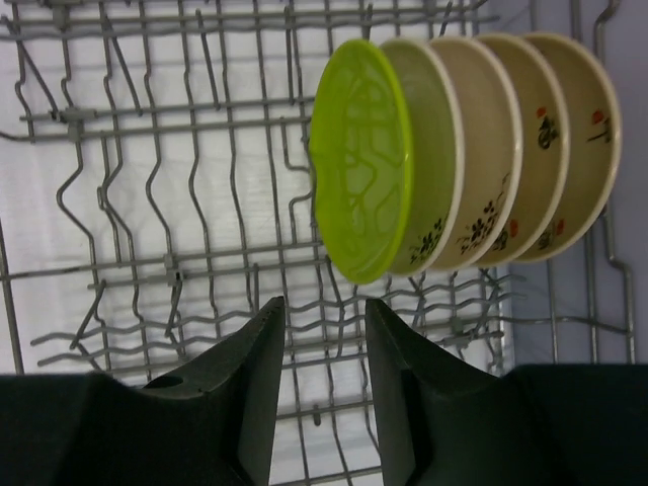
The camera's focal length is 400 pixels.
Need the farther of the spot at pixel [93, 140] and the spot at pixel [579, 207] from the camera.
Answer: spot at pixel [93, 140]
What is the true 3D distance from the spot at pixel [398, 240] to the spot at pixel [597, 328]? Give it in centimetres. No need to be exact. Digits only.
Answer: 21
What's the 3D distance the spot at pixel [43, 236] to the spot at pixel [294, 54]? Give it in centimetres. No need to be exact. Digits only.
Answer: 24
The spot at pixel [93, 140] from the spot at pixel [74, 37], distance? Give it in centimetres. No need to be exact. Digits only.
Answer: 8
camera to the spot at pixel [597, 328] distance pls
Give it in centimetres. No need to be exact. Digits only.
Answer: 30
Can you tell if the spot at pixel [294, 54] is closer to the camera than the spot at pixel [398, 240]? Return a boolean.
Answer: false
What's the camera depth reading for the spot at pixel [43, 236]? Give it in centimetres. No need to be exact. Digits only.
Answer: 30
